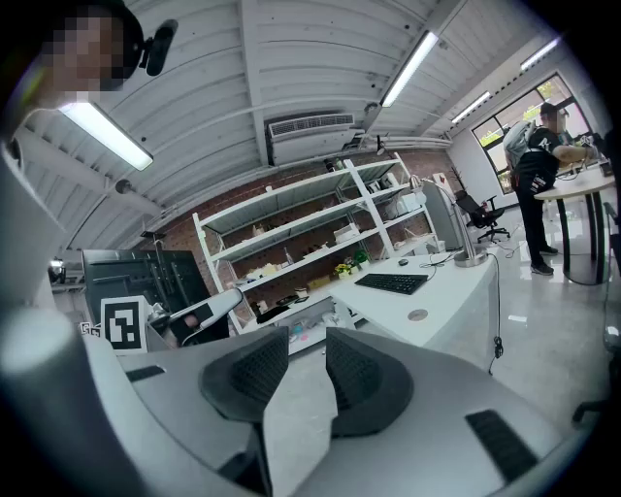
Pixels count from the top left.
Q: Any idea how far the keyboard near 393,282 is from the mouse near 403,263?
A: 1.0 feet
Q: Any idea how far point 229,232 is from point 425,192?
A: 12.1 feet
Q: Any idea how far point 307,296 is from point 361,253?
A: 2.8 feet
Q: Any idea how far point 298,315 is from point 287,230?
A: 4.2 feet
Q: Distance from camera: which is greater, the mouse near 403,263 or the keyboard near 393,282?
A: the mouse
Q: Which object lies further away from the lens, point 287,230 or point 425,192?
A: point 425,192
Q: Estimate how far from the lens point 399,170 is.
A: 8.9 feet
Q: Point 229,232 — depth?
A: 6.7 feet
